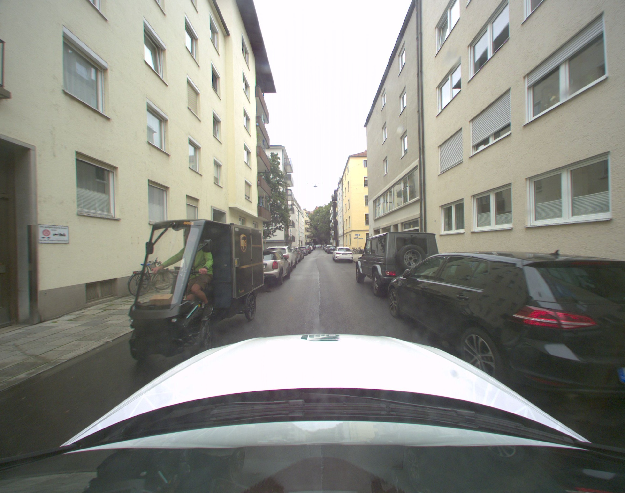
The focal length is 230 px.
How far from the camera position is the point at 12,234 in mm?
4926

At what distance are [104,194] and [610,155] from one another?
12.0m

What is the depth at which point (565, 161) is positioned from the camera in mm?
5273

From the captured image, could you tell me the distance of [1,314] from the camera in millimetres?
4763

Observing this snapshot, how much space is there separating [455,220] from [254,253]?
8761 millimetres

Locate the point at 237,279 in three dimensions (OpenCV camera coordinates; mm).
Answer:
(-1371, 590, 4321)

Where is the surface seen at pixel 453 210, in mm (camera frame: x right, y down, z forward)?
(6032, -1512, 9915)

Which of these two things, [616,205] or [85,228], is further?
[85,228]

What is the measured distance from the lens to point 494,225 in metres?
7.65

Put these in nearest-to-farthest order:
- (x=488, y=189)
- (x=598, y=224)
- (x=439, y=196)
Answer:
(x=598, y=224) < (x=488, y=189) < (x=439, y=196)

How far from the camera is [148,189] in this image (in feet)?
27.5

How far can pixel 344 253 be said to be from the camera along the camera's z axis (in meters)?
21.8

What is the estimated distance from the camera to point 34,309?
503 cm

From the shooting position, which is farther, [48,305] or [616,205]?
[48,305]

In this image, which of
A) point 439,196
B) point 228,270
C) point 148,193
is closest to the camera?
point 228,270

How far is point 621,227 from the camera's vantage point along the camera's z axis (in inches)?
171

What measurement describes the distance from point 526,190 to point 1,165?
12.3 m

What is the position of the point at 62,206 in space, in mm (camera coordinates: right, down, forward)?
(-5748, -917, 5519)

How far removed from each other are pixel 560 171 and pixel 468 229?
3484 millimetres

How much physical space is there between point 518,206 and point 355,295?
17.3 feet

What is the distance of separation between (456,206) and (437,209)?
0.89 m

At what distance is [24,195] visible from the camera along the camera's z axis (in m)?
4.98

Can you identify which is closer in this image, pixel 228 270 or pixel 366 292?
pixel 228 270
